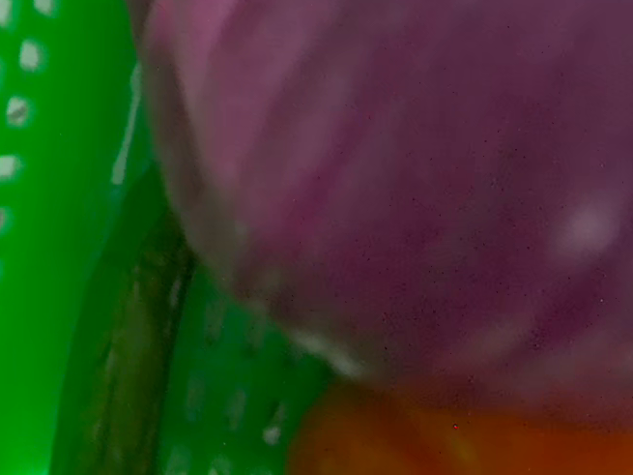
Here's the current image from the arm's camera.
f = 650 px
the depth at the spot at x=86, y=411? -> In this image, the depth of the spot at x=86, y=411 is roughly 0.092 meters.
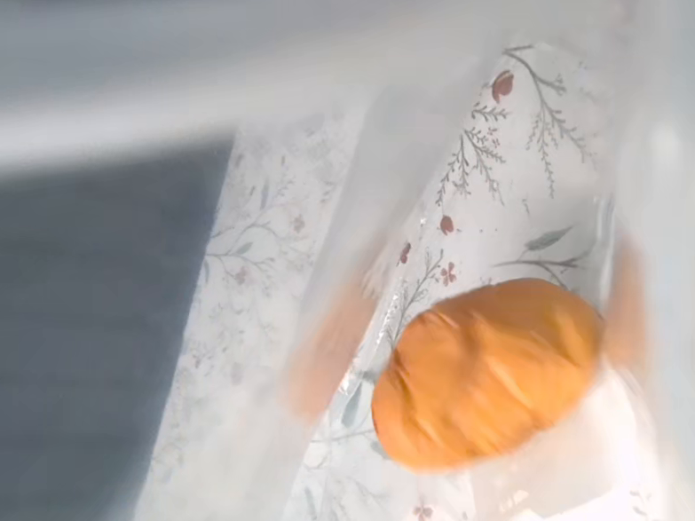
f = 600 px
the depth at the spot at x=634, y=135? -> In this image, the depth of the spot at x=634, y=135 is roughly 0.234 meters.
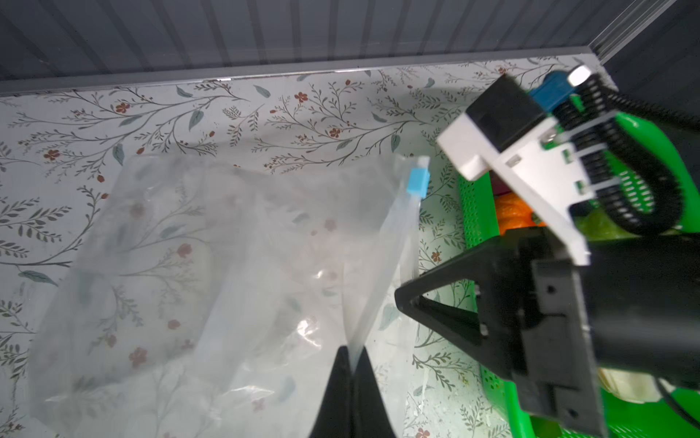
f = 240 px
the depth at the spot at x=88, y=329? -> In this image, the depth of the spot at x=88, y=329 is roughly 0.249 meters.
